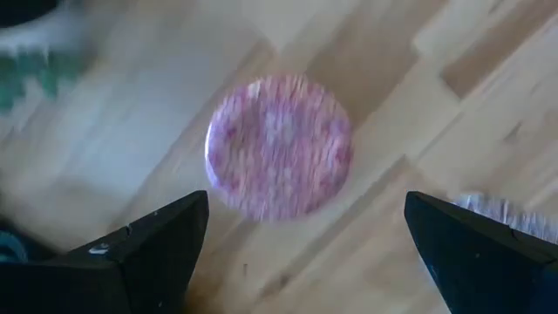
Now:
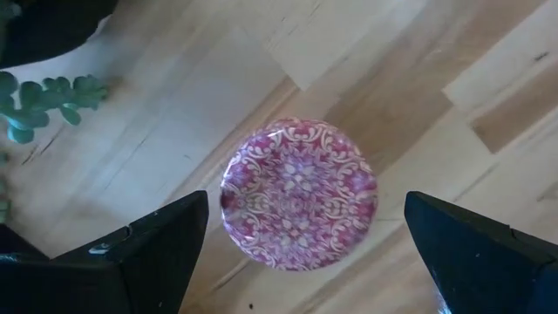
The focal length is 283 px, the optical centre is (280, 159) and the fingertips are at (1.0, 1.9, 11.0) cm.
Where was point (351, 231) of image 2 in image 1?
[332, 175]
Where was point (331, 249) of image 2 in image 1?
[315, 193]
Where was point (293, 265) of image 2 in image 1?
[280, 213]
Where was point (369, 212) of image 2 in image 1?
[347, 157]
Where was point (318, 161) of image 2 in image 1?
[296, 109]
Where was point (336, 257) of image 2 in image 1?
[320, 200]
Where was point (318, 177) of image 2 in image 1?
[297, 124]
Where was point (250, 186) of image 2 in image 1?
[234, 139]
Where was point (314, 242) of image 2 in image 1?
[298, 189]
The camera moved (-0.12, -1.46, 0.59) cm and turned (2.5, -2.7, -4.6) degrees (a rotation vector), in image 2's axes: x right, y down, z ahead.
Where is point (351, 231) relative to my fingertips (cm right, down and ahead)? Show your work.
Match in image 1: (332, 175)
Lens distortion: small
With the camera's turn undone = (332, 175) rotated by (-2.5, 2.7, 4.6) degrees = (344, 192)
Disparity in y = 192 - 231 = -39 px
Pixels from centre = 192 - 159 = 33 px
Depth = (focal length * move down - pixels from centre * move ahead) / disparity = (283 * (-1.46) - 33 * 0.59) / (-39) = (-413.18 - 19.47) / (-39) = -432.65 / (-39) = 11.1 cm
Right of the camera = (x - centre x) * depth / focal length = (351 - 280) * 11.1 / 283 = 2.8 cm
Down from the camera = (y - centre y) * depth / focal length = (231 - 159) * 11.1 / 283 = 2.8 cm
Offset = (right, down, depth) - fingertips = (2.8, 2.8, 11.1) - (1.0, 1.9, 11.0) = (1.8, 0.9, 0.1) cm
If I closed now, would that point be between the fingertips? yes
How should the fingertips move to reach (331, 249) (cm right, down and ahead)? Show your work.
Match in image 1: (315, 193)
Lens distortion: small
With the camera's turn undone = (315, 193) rotated by (-2.5, 2.7, 4.6) degrees = (326, 209)
Disparity in y = 209 - 249 = -40 px
Pixels from centre = 209 - 159 = 50 px
Depth = (focal length * move down - pixels from centre * move ahead) / disparity = (283 * (-1.46) - 50 * 0.59) / (-40) = (-413.18 - 29.5) / (-40) = -442.68 / (-40) = 11.1 cm
Right of the camera = (x - centre x) * depth / focal length = (331 - 280) * 11.1 / 283 = 2.0 cm
Down from the camera = (y - centre y) * depth / focal length = (249 - 159) * 11.1 / 283 = 3.5 cm
Offset = (right, down, depth) - fingertips = (2.0, 3.5, 11.1) - (1.0, 1.9, 11.0) = (1.0, 1.6, 0.1) cm
If I closed now, would that point be between the fingertips? maybe
